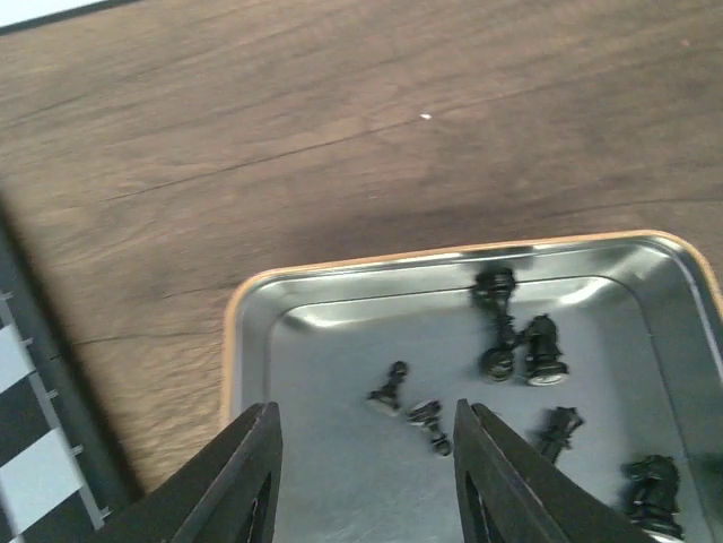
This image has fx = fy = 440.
The lateral offset of the metal tin at pixel 243,339 from the gripper fingertips is 0.05 metres left.
Depth-wise, along the approach, the metal tin at pixel 243,339 lies in front of the fingers by 0.08 metres.
